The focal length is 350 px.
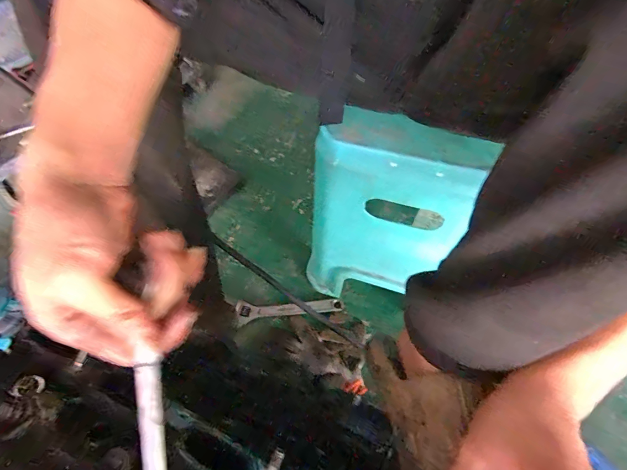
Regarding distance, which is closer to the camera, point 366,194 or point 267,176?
point 366,194

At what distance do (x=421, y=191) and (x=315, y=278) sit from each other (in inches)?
17.06

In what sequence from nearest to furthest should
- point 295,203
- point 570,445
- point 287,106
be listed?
point 570,445
point 295,203
point 287,106

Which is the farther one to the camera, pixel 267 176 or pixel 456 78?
pixel 267 176

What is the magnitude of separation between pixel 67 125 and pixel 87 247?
86 mm

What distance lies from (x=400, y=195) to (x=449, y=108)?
0.182 metres

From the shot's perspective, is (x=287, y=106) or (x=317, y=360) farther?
(x=287, y=106)

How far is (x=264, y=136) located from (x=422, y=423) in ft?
3.246

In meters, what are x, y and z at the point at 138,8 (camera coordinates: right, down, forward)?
(-0.119, -0.155, 0.241)

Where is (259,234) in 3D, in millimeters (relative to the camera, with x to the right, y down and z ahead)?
(-149, -1, 967)

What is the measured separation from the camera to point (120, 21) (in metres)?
0.235

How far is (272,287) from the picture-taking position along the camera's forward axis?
89.1 cm

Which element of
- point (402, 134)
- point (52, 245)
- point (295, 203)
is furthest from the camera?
point (295, 203)

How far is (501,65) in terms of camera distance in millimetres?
294

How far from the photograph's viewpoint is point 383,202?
21.09 inches

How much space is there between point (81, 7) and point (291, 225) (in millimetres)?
769

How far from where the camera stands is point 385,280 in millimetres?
694

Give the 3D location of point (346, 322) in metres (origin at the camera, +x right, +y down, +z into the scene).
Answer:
(0.077, 0.200, 0.812)

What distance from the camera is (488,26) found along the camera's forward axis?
29.3 cm

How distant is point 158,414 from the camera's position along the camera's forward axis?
183 mm

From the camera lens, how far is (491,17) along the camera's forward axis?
289mm

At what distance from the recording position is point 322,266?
2.549 ft

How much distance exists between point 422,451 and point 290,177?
2.867ft
